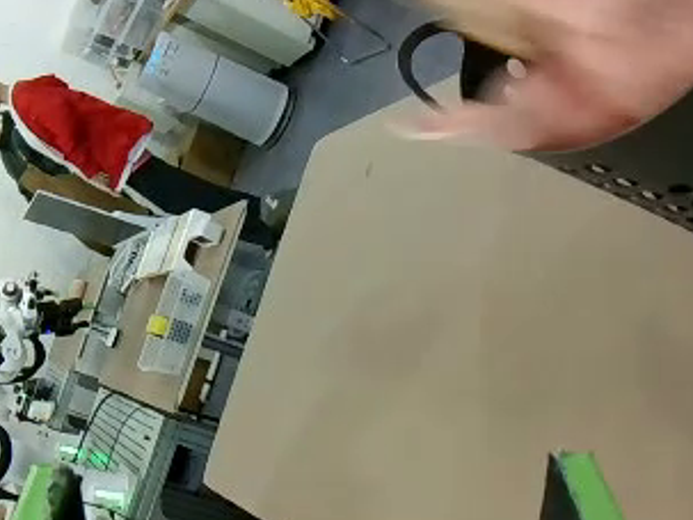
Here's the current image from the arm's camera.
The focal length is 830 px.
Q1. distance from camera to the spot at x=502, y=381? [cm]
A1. I'd say 71.5 cm.

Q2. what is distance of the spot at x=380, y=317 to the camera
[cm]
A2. It's roughly 95.2 cm from the lens.

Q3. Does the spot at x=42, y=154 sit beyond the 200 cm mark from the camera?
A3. yes

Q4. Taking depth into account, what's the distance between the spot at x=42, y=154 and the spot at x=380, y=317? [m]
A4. Roughly 3.085 m in a straight line.

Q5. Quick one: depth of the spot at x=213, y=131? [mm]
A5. 5250 mm or so.

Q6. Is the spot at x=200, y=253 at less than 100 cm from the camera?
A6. no

